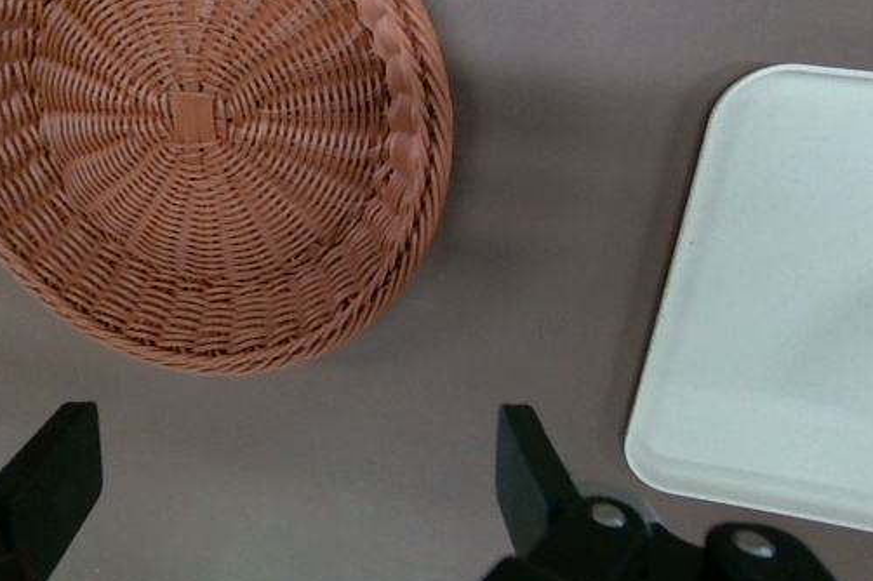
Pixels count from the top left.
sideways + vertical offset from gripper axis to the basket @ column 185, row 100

8.4 centimetres left, 6.8 centimetres up.

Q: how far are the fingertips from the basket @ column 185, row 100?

26.5 centimetres.

